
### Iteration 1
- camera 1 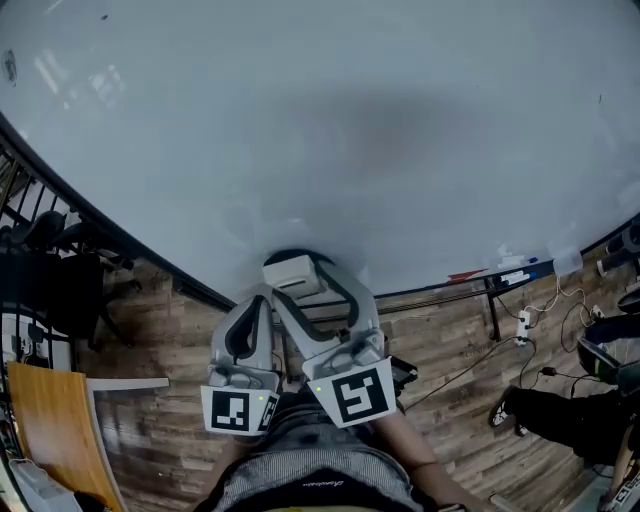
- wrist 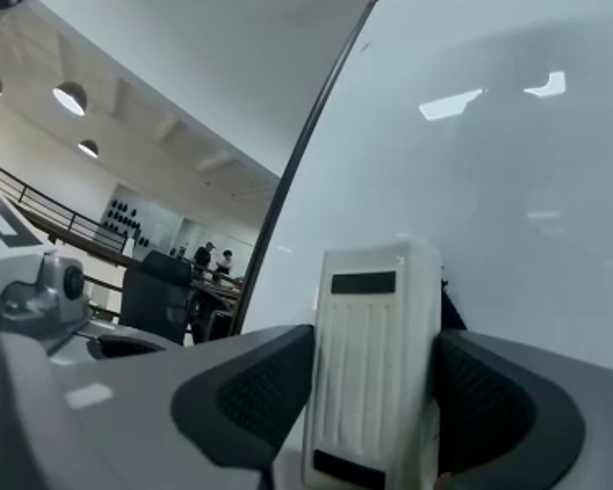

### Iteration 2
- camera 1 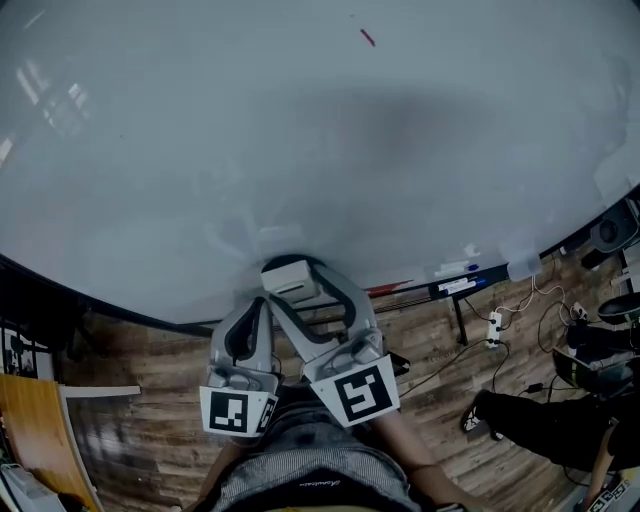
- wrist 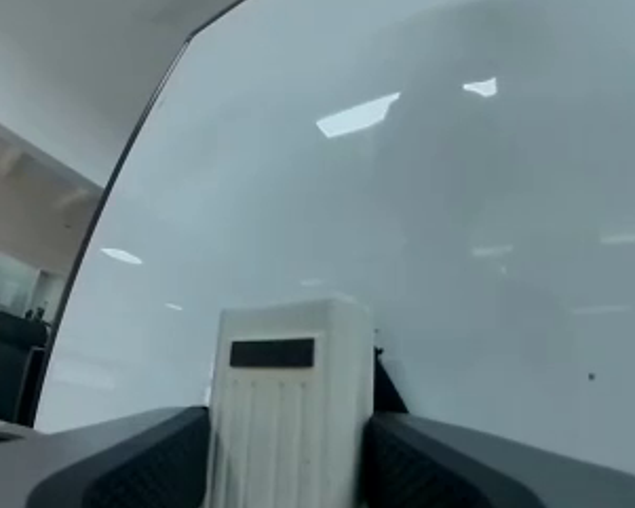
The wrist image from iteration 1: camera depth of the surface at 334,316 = 10.2 cm
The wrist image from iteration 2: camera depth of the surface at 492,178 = 14.0 cm
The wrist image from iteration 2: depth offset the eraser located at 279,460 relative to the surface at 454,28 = -10.2 cm
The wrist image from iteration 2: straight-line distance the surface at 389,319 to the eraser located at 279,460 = 8.0 cm
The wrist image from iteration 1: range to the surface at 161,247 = 705.7 cm
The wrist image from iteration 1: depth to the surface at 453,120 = 14.5 cm
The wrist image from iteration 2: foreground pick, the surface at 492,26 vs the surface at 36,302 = The surface at 492,26
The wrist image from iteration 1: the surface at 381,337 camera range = 8.6 cm
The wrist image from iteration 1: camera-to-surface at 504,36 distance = 12.2 cm
